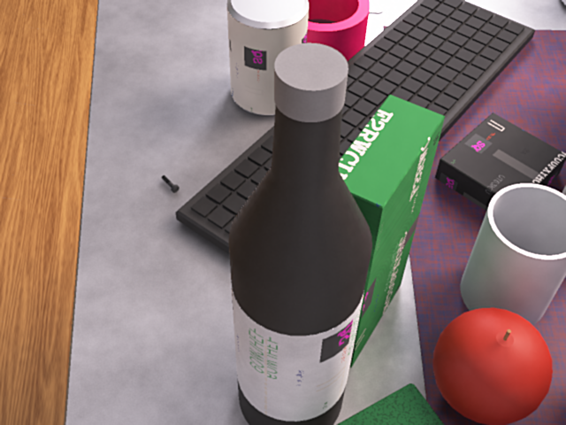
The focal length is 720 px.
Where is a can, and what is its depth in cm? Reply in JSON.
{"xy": [261, 47], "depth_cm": 64.3}
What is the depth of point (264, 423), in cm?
48.3
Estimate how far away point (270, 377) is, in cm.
42.8
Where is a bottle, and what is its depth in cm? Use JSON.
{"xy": [299, 254], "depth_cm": 34.4}
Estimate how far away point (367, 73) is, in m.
0.727
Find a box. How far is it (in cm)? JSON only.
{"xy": [498, 161], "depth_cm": 63.8}
